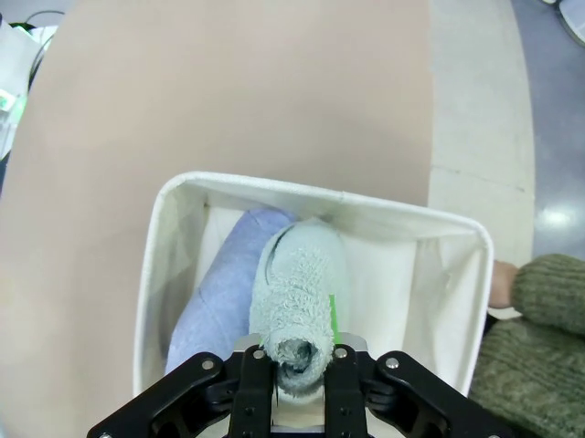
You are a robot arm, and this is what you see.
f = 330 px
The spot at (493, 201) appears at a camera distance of 52.8 inches.
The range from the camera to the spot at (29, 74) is 18.3 inches.
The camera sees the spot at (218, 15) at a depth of 15.5 inches.
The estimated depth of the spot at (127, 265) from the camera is 14.2 inches.
